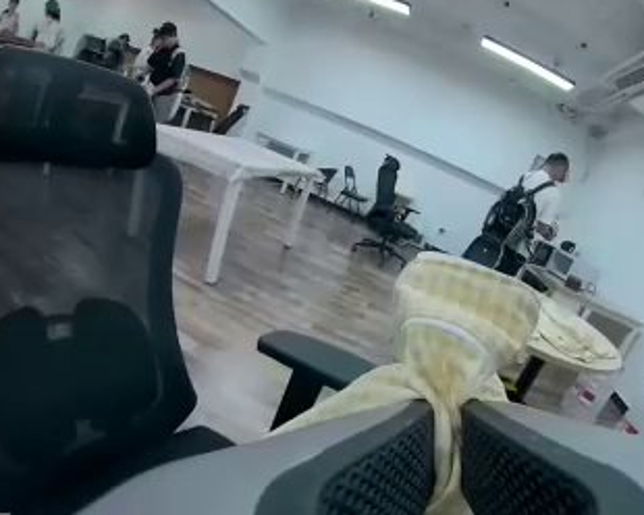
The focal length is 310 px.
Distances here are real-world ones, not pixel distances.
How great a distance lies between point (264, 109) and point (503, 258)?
16.857ft

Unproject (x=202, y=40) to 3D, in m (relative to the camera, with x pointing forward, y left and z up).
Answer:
(5.475, 2.532, 3.969)

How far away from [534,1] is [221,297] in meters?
4.430

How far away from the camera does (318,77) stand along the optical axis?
5.233m

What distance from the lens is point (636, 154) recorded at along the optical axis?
2.704 metres

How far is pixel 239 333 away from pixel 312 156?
174.43 inches

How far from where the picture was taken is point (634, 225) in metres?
2.438

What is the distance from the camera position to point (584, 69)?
2.884m

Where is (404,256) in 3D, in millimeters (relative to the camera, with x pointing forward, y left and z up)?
(4274, -1119, 12)

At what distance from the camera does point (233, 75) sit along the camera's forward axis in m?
5.471

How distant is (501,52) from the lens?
3017 mm

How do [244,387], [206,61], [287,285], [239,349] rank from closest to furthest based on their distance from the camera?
[244,387]
[239,349]
[287,285]
[206,61]

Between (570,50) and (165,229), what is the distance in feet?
15.946

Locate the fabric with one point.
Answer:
[472,316]

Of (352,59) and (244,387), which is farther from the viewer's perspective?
(352,59)

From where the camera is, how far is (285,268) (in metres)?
2.845

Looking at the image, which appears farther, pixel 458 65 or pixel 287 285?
pixel 458 65

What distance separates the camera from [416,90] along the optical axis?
476.6 centimetres
